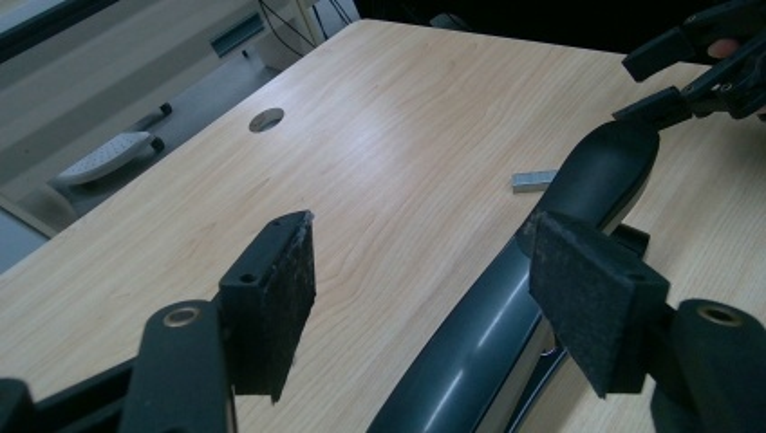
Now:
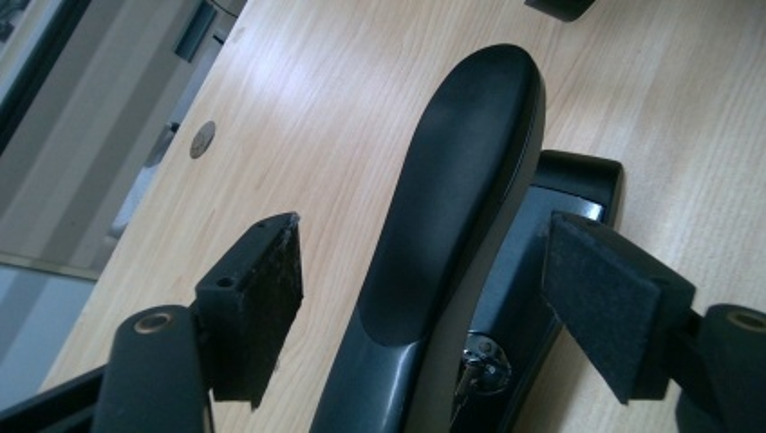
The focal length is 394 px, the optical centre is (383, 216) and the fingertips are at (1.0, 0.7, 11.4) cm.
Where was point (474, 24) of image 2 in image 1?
[548, 118]
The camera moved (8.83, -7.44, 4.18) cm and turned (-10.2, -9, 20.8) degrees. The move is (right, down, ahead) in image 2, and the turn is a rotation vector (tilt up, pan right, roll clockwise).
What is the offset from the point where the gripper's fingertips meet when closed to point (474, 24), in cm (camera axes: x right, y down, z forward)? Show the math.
Match in image 1: (548, 118)
Lens distortion: small
With the camera's turn undone = (548, 118) rotated by (10.2, 9, -20.8) degrees = (574, -46)
Parallax in x = 574 − 474 = 100 px
Pixels from centre = 574 − 383 = 191 px
Depth = (focal length × move right − pixels from centre × move ahead) / parallax = (394 × 8.83 − 191 × 4.18) / 100 = (3479.02 − 798.38) / 100 = 2680.64 / 100 = 26.8 cm
Right of the camera = (x − centre x) × depth / focal length = (474 − 383) × 26.8 / 394 = 6.2 cm
Down from the camera = (y − centre y) × depth / focal length = (24 − 216) × 26.8 / 394 = -13.1 cm
Offset = (right, down, depth) − fingertips = (6.2, -13.1, 26.8) − (1.0, 0.7, 11.4) = (5.2, -13.8, 15.4) cm
Would the fingertips close on that exact spot? no
